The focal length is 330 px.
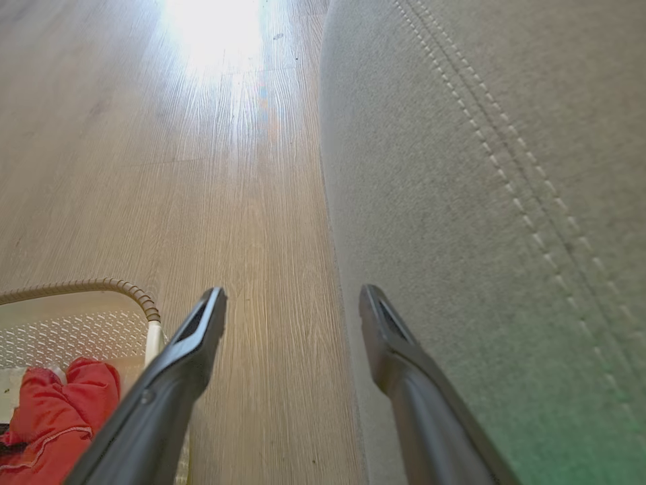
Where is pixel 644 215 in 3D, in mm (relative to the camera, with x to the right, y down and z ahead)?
(86, -7, 95)

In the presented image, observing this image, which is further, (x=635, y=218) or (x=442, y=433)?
(x=635, y=218)

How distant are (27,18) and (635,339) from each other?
1664 mm

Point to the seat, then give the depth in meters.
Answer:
(531,169), 0.117 meters

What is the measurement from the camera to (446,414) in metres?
0.07

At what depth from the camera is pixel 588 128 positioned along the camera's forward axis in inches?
4.44

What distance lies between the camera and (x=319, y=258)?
19.20 inches

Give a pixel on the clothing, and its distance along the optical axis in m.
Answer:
(54, 417), 0.285 m

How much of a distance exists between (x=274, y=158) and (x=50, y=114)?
1.845ft

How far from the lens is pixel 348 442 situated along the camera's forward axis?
0.36 m

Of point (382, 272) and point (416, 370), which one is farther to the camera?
point (382, 272)

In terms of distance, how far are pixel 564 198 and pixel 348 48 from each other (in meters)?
0.22

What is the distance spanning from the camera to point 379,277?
205 millimetres

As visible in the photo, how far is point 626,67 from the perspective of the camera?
0.12 metres

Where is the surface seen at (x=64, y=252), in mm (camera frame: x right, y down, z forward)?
(-409, 17, 486)

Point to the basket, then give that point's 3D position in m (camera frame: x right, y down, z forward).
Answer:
[61, 330], at (-0.261, 0.088, 0.305)

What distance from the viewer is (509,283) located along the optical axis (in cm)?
11.6

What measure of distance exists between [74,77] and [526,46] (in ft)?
3.38

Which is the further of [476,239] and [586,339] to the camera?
[476,239]

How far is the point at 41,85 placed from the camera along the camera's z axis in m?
0.77
